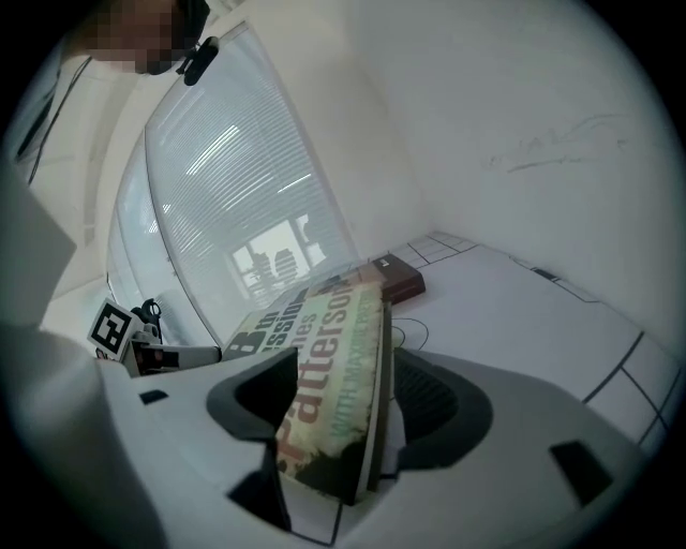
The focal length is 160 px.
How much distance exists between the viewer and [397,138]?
40.5 centimetres

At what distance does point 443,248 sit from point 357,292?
29.4 cm

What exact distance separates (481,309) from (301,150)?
64.5cm

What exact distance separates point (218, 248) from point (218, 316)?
0.431 meters

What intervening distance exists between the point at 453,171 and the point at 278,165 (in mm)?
556

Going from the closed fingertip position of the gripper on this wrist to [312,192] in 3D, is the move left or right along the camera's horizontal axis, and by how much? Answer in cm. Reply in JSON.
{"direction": "left", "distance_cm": 9.9}

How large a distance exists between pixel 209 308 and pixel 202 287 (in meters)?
0.132

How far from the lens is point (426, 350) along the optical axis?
13.8 cm

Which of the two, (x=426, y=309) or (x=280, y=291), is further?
(x=280, y=291)

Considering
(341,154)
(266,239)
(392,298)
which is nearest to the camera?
(392,298)

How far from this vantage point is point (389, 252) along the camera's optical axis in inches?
19.07

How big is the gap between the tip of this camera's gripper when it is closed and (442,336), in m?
0.113

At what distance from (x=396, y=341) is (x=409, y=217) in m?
0.426

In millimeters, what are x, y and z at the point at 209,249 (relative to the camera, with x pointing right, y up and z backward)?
(-658, 114, -663)

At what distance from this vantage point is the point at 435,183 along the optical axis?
0.353 m

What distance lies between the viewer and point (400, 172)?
1.438 ft

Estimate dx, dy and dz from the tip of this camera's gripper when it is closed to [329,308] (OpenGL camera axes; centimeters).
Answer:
(-0.5, 2.2, -3.2)

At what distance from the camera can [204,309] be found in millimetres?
810

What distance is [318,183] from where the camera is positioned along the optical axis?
0.510 meters

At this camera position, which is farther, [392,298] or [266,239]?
[266,239]

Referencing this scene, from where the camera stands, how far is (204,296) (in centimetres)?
77.2

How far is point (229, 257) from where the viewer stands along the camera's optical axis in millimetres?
660

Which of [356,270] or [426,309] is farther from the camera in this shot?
[356,270]

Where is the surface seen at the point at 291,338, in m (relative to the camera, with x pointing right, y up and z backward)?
(-0.046, -0.059, -0.135)

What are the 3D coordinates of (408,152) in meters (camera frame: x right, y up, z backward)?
(0.202, 0.367, -0.411)

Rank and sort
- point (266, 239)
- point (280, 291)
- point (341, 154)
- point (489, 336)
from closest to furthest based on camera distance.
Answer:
point (489, 336)
point (341, 154)
point (266, 239)
point (280, 291)

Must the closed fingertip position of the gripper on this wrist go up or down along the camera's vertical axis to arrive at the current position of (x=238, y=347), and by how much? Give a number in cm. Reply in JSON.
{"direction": "down", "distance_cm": 3.6}
